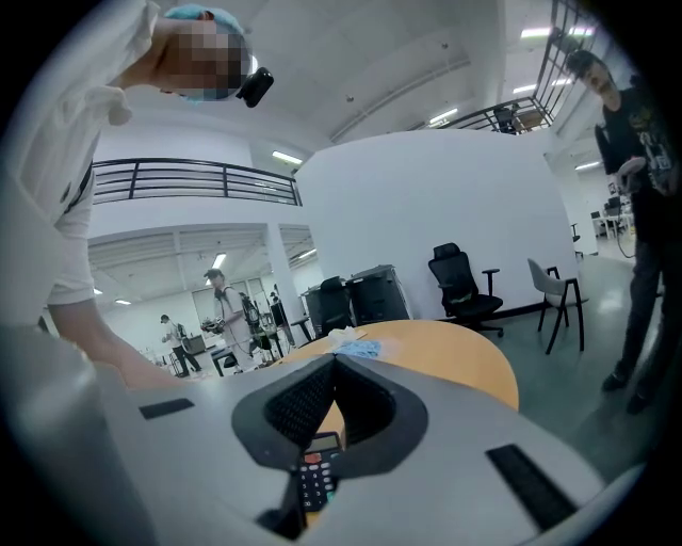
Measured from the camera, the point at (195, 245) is 2.566 m away.
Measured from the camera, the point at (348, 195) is 2.512 m away.
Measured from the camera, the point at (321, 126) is 4.255 m away.
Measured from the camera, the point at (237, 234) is 2.974 m away.
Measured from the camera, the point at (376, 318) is 1.780 m away.
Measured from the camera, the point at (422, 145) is 1.673 m away.
